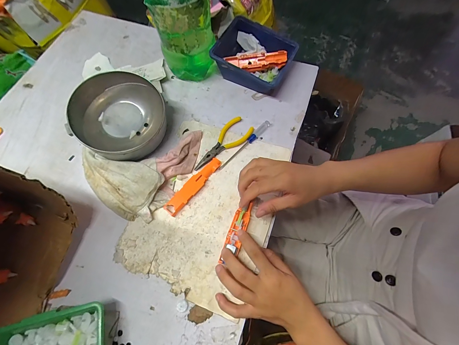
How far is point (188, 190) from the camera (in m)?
0.368
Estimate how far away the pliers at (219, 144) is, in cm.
41.1
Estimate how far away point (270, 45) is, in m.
0.415
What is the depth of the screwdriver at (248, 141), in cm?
40.7
